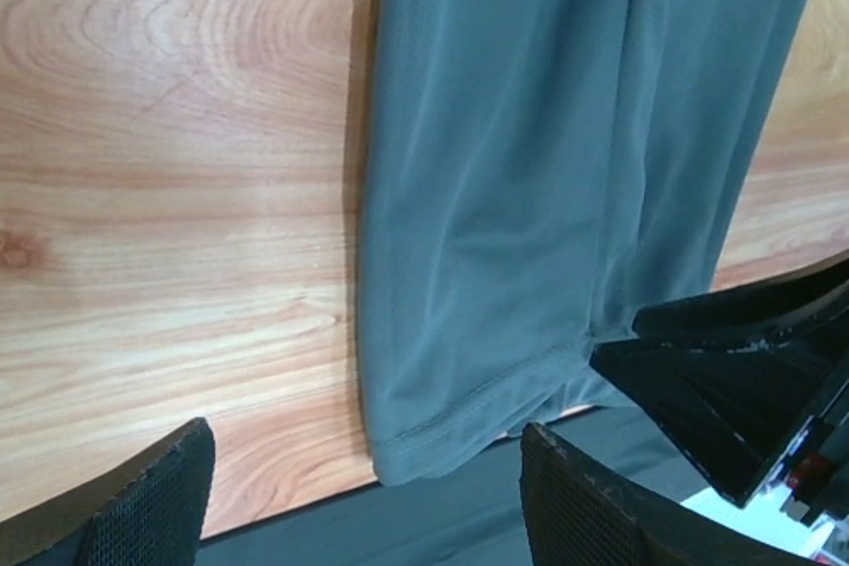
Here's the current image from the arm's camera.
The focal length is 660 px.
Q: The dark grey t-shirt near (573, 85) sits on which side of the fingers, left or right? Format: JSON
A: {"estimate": "right"}
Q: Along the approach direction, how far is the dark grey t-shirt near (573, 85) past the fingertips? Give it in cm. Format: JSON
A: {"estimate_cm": 13.2}
